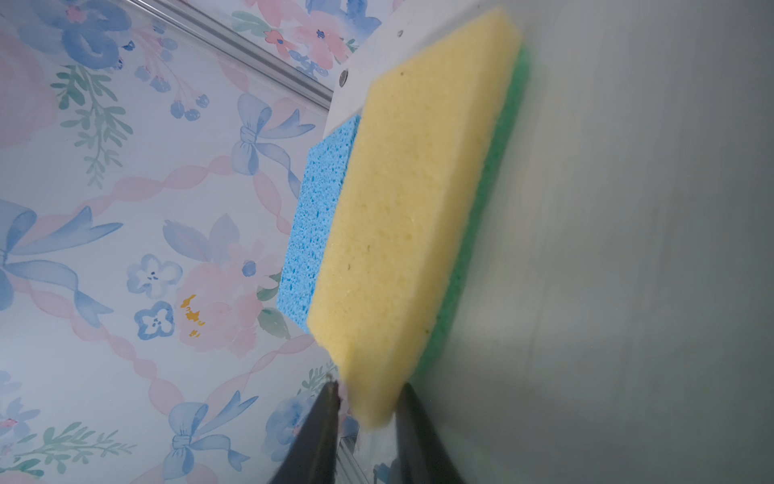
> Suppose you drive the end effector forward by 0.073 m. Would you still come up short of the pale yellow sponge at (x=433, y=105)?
No
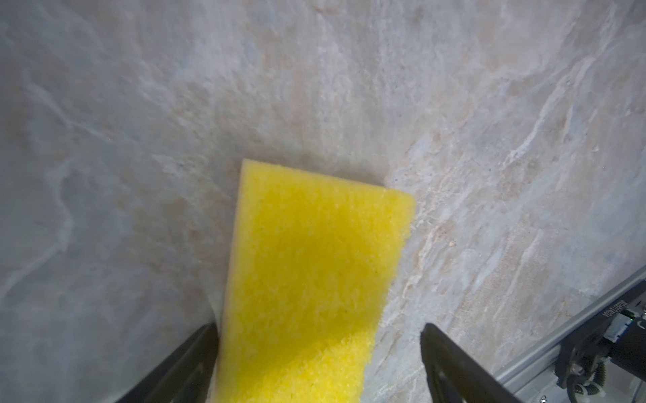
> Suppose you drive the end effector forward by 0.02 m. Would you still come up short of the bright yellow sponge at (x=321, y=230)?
No
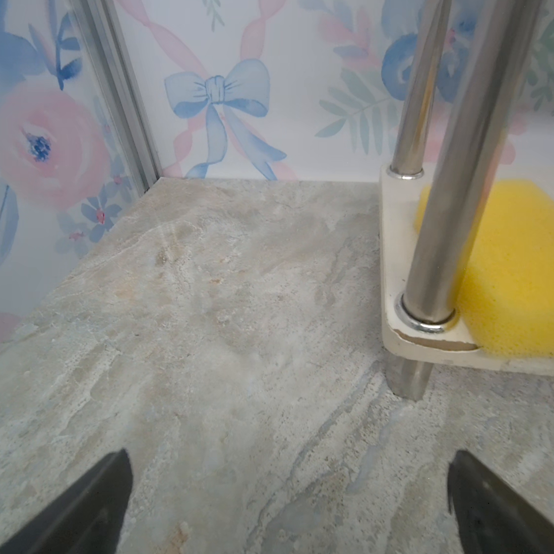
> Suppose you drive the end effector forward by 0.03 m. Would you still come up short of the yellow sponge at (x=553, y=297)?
Yes
